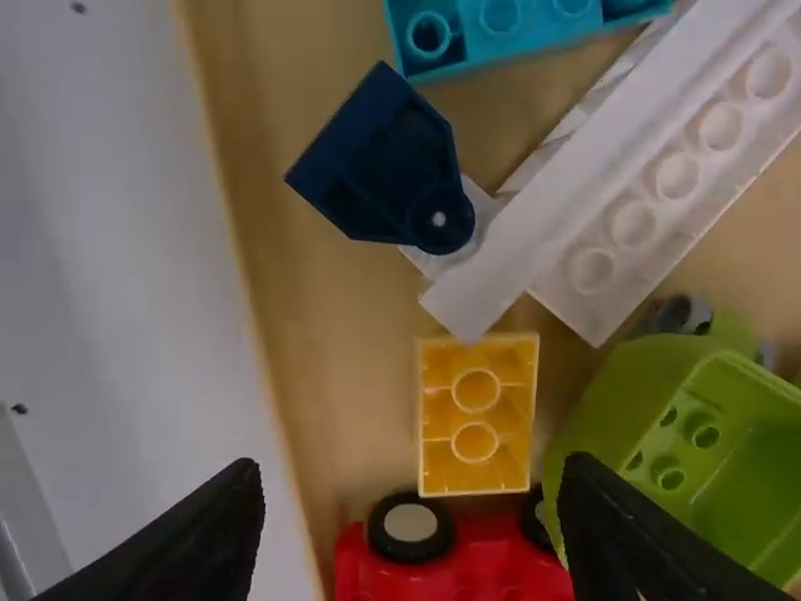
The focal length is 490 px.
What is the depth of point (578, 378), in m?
0.16
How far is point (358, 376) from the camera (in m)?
0.15
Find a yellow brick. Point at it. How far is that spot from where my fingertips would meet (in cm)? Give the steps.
Where the fingertips would meet: pixel (413, 482), depth ~ 9.5 cm
Yellow brick: pixel (476, 415), depth ~ 13.9 cm
Forward = object depth - fingertip depth = 13.9 - 9.5 = 4.4 cm
Right of the fingertips ~ 1.8 cm
Down from the fingertips ~ -0.3 cm
Total distance = sqrt(forward**2 + right**2 + down**2) = sqrt(4.4**2 + 1.8**2 + (-0.3)**2) = 4.8 cm
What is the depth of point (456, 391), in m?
0.14
